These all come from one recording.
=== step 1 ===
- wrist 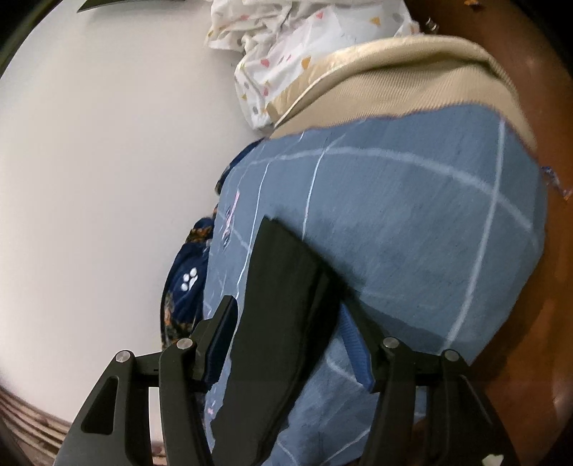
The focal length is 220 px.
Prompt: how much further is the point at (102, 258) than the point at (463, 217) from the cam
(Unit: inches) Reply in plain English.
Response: It's 20.2 in deeper.

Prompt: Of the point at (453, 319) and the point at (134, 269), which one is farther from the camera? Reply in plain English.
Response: The point at (134, 269) is farther.

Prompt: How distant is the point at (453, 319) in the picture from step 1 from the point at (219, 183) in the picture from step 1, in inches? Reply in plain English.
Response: About 24.7 in apart.

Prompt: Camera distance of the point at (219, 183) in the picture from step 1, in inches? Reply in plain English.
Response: Somewhere near 23.7 in.

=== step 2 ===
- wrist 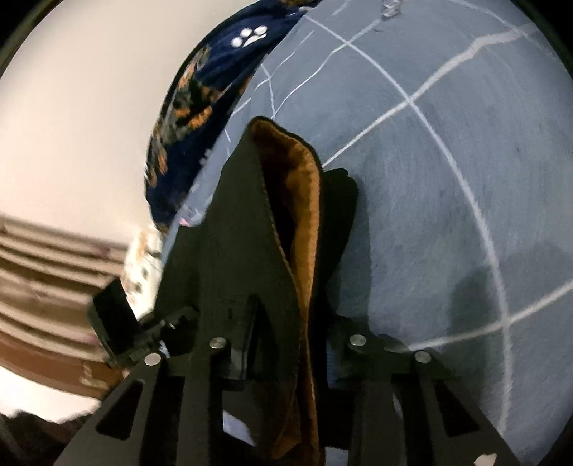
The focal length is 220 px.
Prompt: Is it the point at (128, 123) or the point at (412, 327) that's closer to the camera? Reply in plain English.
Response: Pretty sure it's the point at (412, 327).

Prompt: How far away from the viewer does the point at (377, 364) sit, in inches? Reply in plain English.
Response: The camera is 2.4 in from the point at (377, 364).

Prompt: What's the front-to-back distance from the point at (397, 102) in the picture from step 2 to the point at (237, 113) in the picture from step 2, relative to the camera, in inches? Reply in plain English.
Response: Something like 9.4 in.

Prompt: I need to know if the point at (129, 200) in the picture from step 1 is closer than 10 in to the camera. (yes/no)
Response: no

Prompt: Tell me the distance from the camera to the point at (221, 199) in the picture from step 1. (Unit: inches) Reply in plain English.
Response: I'd say 22.9 in.

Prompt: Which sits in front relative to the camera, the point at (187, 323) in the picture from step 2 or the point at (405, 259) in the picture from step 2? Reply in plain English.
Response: It's the point at (405, 259) in the picture from step 2.

